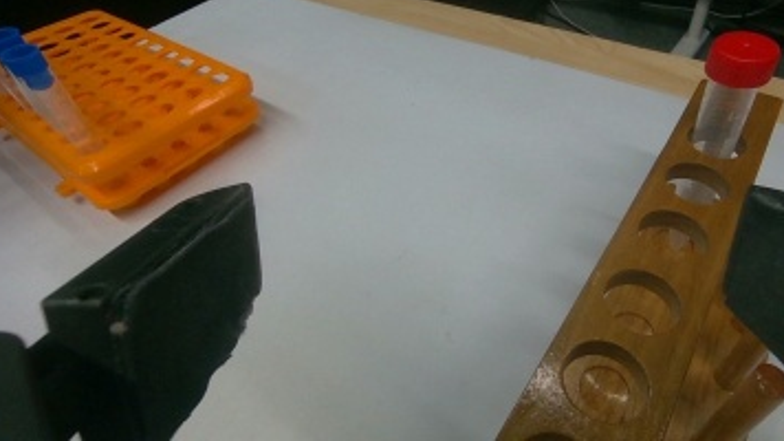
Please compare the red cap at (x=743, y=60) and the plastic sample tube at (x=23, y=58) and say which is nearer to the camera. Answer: The red cap
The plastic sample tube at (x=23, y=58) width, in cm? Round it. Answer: 2 cm
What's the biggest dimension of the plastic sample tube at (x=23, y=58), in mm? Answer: 64 mm
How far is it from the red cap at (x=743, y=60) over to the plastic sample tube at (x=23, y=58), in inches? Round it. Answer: 13 in
